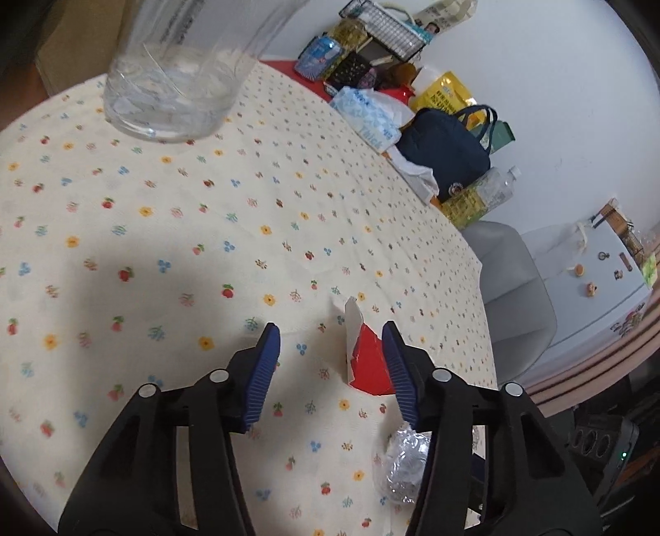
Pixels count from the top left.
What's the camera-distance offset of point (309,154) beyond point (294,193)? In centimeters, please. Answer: 5.2 centimeters
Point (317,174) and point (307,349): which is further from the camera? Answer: point (317,174)
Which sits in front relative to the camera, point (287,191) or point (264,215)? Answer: point (264,215)
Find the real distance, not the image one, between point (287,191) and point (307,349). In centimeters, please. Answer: 12.8 centimeters
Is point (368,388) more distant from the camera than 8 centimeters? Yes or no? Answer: yes
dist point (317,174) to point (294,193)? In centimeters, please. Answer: 5.5 centimeters
